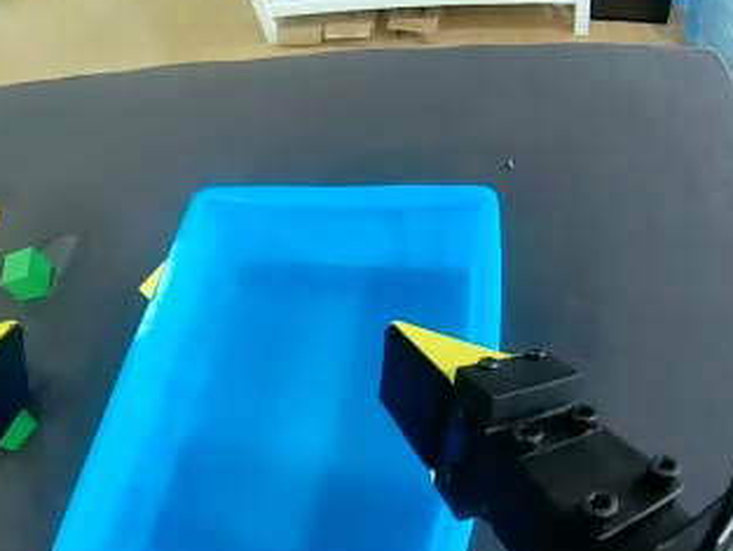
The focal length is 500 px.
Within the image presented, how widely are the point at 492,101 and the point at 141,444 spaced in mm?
334

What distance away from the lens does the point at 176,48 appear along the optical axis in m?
1.720

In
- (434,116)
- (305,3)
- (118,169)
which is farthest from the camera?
(305,3)

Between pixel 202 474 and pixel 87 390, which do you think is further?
pixel 87 390

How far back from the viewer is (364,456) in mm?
253

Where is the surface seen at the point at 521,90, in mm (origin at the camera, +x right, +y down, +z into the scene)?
(130, -136, 363)

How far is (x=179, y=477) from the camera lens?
0.257 m

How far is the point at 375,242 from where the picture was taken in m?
0.281

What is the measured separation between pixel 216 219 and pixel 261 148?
0.413 ft

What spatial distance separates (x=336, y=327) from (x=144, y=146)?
0.265 metres

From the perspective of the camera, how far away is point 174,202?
37.0 centimetres

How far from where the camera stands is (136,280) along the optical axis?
1.111 feet

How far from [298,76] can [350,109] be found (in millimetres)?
73

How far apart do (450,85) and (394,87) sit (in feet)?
0.156

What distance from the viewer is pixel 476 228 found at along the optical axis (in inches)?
9.74

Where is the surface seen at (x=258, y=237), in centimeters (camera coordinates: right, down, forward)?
(-6.4, -2.2, 29.2)

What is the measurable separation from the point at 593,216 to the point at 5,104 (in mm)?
689

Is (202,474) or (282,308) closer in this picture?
(202,474)

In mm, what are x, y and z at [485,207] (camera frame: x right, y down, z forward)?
(59, -30, 236)

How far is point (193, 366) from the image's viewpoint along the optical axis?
27.8 centimetres

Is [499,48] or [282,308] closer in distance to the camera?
[282,308]

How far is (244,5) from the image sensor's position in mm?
1781

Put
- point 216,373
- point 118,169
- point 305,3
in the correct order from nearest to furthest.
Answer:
point 216,373
point 118,169
point 305,3
